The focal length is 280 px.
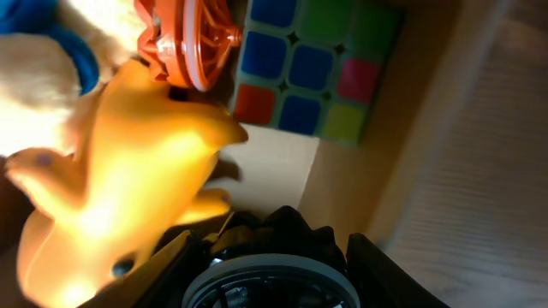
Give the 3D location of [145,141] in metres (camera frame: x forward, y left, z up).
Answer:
(0.106, 0.048, 0.004)

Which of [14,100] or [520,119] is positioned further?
[520,119]

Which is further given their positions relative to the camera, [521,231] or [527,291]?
[527,291]

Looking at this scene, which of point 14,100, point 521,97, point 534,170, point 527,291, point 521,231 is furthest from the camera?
point 527,291

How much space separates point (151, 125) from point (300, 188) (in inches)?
4.50

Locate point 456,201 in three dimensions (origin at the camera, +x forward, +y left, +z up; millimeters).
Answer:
(203, -137, -36)

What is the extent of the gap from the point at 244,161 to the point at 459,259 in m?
0.196

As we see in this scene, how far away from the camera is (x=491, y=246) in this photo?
0.725 ft

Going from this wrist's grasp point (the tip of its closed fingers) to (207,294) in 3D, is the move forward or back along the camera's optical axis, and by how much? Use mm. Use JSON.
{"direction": "back", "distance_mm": 25}

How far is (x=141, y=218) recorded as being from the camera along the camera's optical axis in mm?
118

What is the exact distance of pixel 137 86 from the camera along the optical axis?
115mm

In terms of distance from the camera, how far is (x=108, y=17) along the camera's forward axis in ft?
0.368

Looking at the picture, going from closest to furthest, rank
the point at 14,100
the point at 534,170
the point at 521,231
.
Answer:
the point at 14,100
the point at 534,170
the point at 521,231

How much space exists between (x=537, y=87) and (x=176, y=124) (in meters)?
0.214

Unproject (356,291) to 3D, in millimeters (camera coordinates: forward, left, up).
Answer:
(68, -21, -34)

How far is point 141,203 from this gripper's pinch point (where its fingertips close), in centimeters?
5.8

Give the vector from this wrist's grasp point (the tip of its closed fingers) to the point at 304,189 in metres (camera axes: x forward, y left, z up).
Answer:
(0.094, -0.023, 0.010)

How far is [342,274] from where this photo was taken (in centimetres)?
7.7

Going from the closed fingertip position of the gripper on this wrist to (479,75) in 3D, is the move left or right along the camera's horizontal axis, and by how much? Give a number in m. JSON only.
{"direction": "right", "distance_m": 0.127}

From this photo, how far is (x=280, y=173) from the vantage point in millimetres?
186

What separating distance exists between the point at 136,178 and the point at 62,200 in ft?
0.097

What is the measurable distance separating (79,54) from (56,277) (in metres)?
0.102

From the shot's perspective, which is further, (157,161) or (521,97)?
(521,97)

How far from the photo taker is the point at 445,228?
21.3cm

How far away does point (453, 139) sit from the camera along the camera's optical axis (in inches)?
7.25

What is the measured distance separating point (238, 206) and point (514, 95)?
0.627ft

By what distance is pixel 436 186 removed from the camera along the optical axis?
198 mm
